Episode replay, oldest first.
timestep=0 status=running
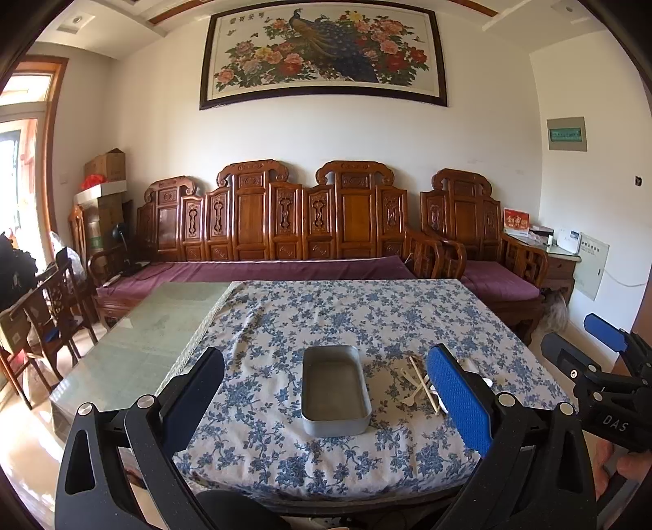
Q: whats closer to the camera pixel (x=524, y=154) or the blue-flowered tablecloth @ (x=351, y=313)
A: the blue-flowered tablecloth @ (x=351, y=313)
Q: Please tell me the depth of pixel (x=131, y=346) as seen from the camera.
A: around 58 cm
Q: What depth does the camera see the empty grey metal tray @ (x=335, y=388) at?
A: around 50 cm
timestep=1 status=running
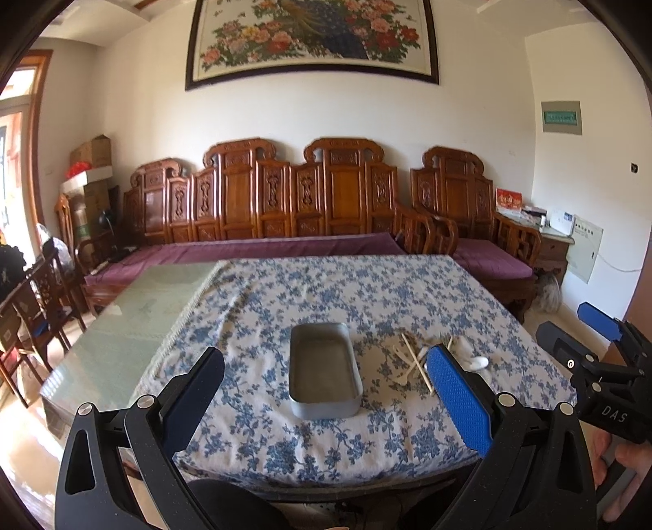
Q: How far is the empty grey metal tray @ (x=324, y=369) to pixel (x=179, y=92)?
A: around 205 cm
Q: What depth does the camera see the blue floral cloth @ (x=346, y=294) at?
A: around 76 cm
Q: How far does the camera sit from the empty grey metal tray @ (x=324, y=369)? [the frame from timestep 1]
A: around 49 cm
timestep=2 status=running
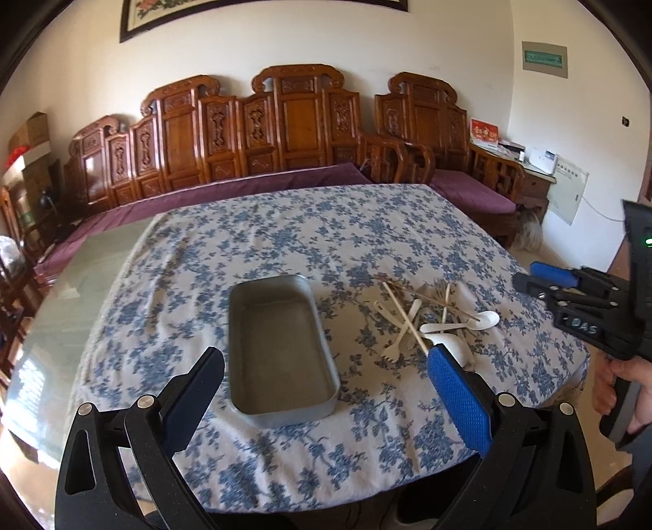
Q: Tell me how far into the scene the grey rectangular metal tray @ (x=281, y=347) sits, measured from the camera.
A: around 35 cm
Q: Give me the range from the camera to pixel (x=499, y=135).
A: around 142 cm
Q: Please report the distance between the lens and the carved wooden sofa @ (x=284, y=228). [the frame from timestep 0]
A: around 164 cm
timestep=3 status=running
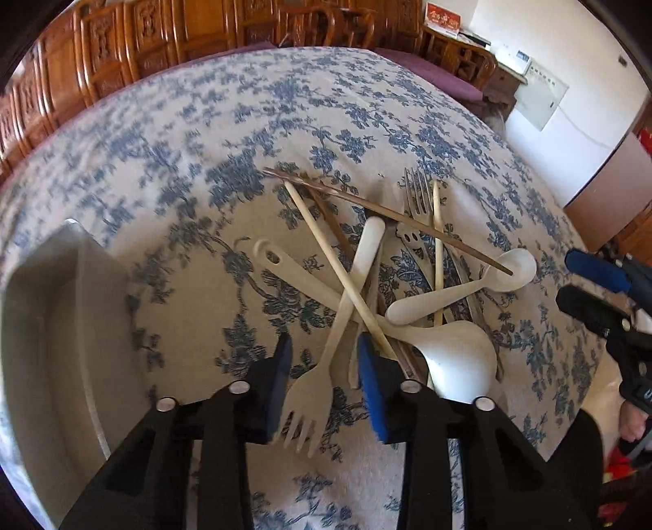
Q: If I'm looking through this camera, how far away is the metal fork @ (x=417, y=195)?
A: around 20 cm
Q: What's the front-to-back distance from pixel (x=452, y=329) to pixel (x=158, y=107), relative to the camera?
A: around 12 cm
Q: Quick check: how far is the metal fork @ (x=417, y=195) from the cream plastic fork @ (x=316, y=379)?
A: around 17 cm
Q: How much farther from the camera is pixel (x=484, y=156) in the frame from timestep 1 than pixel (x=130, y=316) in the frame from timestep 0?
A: 77 cm
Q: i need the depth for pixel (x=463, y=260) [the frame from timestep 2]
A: around 51 cm
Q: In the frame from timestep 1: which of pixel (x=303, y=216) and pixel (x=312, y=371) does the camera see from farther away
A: pixel (x=303, y=216)
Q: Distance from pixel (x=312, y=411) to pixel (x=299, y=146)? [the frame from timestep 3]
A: around 22 cm
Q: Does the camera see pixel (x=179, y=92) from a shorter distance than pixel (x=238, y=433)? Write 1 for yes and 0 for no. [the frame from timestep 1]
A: 0
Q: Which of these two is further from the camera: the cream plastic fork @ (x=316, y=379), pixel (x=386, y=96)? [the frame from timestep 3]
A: pixel (x=386, y=96)
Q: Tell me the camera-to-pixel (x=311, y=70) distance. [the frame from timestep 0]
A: around 131 cm
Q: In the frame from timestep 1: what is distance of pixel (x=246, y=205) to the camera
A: around 156 cm
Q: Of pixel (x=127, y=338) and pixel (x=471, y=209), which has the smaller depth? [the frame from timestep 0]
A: pixel (x=127, y=338)
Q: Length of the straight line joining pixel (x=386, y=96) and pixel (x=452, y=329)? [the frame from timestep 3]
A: around 34 cm
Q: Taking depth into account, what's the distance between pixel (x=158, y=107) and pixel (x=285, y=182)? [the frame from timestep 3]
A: around 29 cm
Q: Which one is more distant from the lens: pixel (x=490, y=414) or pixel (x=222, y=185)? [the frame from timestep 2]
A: pixel (x=222, y=185)
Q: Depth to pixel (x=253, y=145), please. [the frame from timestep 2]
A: around 123 cm
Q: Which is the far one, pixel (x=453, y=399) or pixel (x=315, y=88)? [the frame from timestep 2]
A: pixel (x=315, y=88)
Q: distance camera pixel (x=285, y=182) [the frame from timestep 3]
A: around 19 cm
